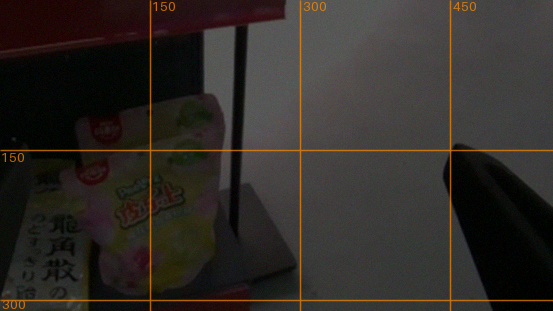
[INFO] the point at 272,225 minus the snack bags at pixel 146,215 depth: 84.3 cm.
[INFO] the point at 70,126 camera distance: 78.2 cm.
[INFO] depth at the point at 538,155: 188.6 cm.
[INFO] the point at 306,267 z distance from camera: 140.9 cm.
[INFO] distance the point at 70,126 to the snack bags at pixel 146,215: 27.3 cm.
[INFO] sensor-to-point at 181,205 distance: 61.3 cm.
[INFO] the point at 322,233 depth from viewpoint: 150.1 cm.
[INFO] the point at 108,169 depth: 55.0 cm.
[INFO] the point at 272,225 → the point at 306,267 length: 14.1 cm.
